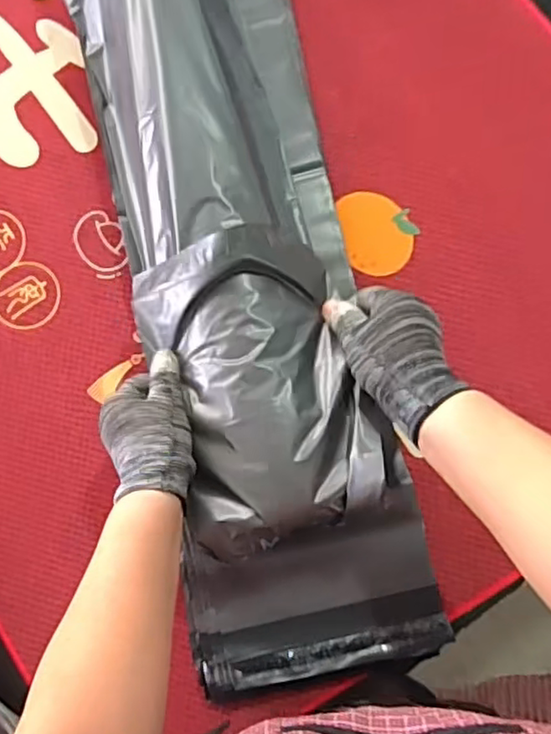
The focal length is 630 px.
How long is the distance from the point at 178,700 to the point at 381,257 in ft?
1.515

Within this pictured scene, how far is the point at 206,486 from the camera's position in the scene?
1.636 ft

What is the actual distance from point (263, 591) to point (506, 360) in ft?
1.056

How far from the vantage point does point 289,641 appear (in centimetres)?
54.1

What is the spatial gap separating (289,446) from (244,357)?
0.080 metres

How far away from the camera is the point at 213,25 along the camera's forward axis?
1.933 feet

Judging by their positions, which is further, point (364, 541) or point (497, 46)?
point (497, 46)

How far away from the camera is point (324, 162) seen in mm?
667

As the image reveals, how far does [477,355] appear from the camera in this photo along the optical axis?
65.9cm

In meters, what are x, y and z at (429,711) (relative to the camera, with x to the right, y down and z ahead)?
(0.091, 0.209, 0.373)

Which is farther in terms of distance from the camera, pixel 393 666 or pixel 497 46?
pixel 497 46

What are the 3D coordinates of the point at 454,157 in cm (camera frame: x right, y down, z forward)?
(16.4, -19.4, 68.4)

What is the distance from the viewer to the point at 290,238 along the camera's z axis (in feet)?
1.869

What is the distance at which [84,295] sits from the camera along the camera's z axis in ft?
2.062

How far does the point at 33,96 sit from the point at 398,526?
1.844ft

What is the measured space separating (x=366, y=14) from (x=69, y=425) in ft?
1.670

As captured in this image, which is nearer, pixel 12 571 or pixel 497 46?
pixel 12 571

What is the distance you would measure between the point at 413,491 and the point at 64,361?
1.163ft

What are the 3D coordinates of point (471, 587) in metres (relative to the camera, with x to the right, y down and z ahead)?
(0.172, 0.204, 0.586)

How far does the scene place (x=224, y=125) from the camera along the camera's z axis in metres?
0.567

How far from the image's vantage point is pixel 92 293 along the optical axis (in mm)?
630
